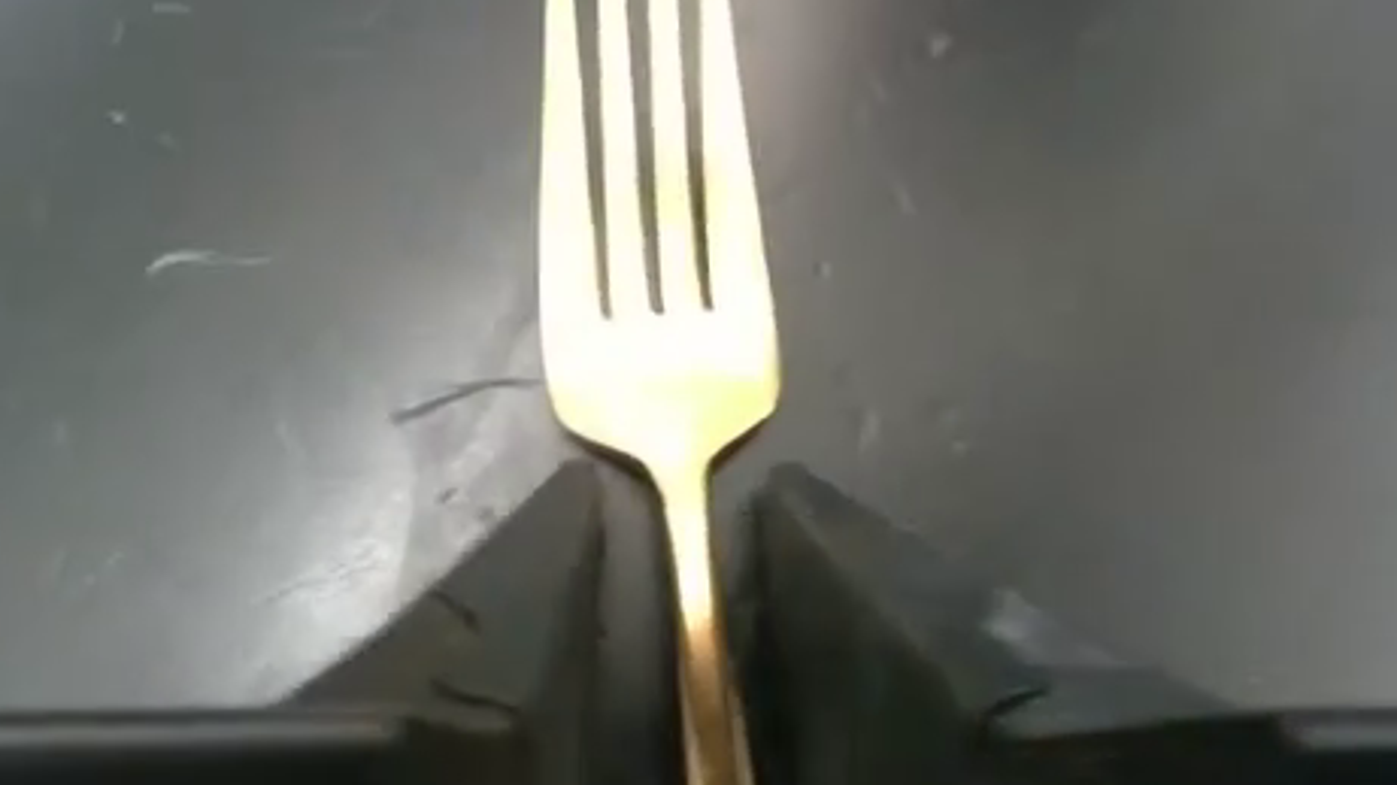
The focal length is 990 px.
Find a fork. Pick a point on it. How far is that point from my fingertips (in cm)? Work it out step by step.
Where the fingertips would meet: at (681, 514), depth ≈ 11.0 cm
Fork: at (659, 368), depth ≈ 9.1 cm
Forward = object depth − fingertip depth = 9.1 − 11.0 = -1.9 cm
Right of the fingertips ≈ -0.4 cm
Down from the fingertips ≈ -1.7 cm
Total distance = √(forward² + right² + down²) = √((-1.9)² + (-0.4)² + (-1.7)²) = 2.6 cm
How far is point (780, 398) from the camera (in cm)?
9.2
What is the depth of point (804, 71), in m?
0.102
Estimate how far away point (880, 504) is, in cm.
9.0
